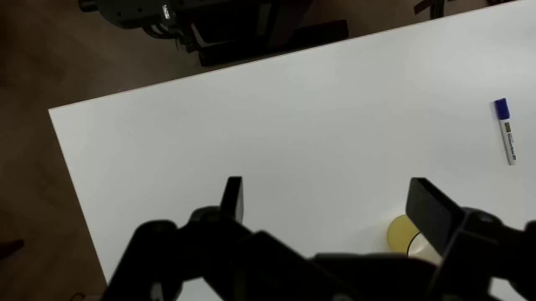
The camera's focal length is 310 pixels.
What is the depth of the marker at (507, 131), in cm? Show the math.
True size ≈ 12.9 cm
Opposite edges: (499, 99), (515, 163)
Size in the image = √((515 − 499)² + (163 − 99)²) = 66 px
Depth = focal length × true size ÷ size in the image = 310 × 12.9 ÷ 66 = 60.6 cm
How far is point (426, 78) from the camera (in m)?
0.57
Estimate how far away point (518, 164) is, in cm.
60.5
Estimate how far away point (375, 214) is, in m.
0.60
